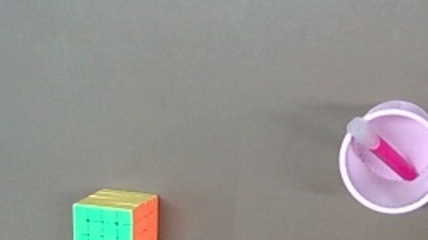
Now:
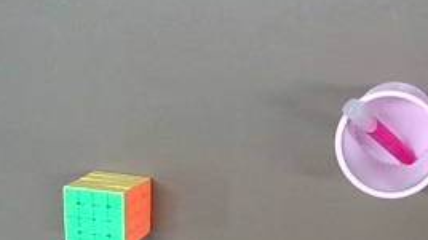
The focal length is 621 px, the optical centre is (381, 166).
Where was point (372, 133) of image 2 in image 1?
[375, 150]
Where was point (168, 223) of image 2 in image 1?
[175, 239]
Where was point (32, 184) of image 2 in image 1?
[41, 202]
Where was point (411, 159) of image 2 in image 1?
[413, 175]
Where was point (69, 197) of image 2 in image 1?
[79, 214]
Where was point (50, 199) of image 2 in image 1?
[58, 216]
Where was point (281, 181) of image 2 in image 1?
[286, 198]
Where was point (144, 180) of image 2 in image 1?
[152, 197]
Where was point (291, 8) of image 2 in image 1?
[295, 30]
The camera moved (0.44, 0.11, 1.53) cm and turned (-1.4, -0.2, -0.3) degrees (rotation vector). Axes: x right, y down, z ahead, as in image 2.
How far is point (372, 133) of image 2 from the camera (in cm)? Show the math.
In image 1: (375, 150)
Lens distortion: small
Corrected for the turn = (375, 150) rotated by (1.4, 0.2, 0.3) degrees = (377, 135)
Shift in x = 377 - 372 = 5 px, too small to triangulate
Depth by eye: about 52.5 cm
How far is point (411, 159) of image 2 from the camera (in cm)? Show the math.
In image 1: (413, 175)
Lens distortion: small
Corrected for the turn = (413, 175) rotated by (1.4, 0.2, 0.3) degrees = (415, 160)
Shift in x = 415 - 411 = 4 px, too small to triangulate
Depth by eye: about 58.7 cm
